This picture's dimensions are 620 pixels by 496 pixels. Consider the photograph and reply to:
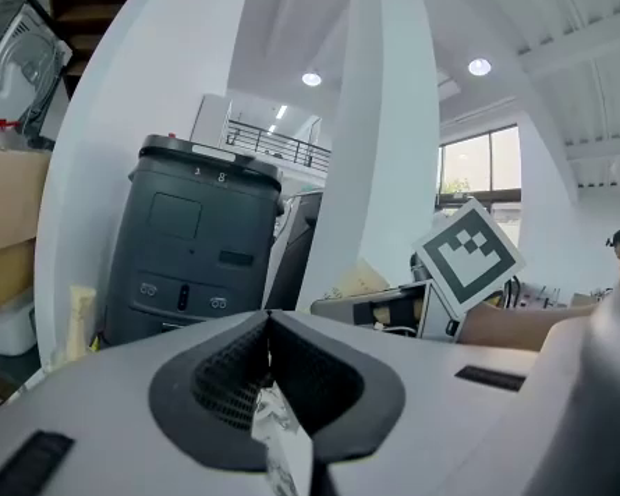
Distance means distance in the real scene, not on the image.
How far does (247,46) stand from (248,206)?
17.587 feet

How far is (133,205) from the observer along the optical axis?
0.502 m

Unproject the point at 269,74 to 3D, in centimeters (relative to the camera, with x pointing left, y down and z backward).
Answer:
(87.9, -450.3, -425.2)

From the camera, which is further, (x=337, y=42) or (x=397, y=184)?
(x=337, y=42)

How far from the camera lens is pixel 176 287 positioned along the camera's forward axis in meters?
0.581

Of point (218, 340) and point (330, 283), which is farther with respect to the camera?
point (330, 283)

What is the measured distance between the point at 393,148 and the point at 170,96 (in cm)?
120.1

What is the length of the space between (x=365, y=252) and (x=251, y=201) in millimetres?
401

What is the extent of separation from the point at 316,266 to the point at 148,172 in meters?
0.595

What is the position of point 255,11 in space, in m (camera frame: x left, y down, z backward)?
(0.829, -4.659, -2.481)

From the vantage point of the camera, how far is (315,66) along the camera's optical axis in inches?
158.77

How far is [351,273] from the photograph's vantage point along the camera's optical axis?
239 mm

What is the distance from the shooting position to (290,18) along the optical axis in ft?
9.008

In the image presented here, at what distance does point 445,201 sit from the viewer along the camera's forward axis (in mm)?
5987

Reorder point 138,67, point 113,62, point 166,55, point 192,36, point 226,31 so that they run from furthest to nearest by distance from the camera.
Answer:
point 226,31 → point 192,36 → point 166,55 → point 138,67 → point 113,62

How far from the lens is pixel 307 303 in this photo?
2.027ft

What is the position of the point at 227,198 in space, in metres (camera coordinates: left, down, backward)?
(0.255, -0.151, -0.607)

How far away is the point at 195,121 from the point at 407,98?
1819 mm

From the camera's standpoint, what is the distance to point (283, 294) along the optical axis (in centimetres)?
105.2

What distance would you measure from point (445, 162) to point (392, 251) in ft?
24.246

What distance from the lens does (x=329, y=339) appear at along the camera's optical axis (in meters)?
0.084

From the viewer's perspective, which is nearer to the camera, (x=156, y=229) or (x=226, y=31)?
(x=156, y=229)

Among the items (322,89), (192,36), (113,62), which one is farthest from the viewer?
(322,89)
